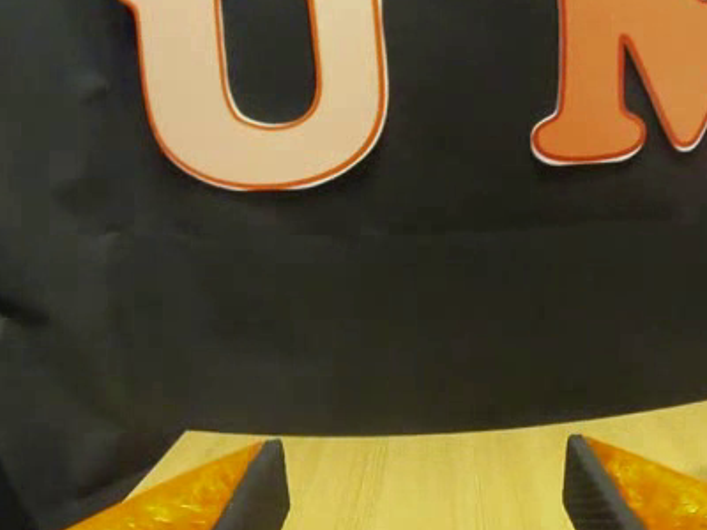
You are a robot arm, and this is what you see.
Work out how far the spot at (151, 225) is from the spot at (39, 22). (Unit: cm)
30.9 cm
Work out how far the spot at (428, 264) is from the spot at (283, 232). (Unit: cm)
15.5 cm
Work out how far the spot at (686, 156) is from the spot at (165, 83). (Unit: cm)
55.4 cm
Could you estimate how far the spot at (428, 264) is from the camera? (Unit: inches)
22.6 in
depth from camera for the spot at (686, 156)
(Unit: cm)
49.0 cm
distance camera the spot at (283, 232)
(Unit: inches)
23.2 in
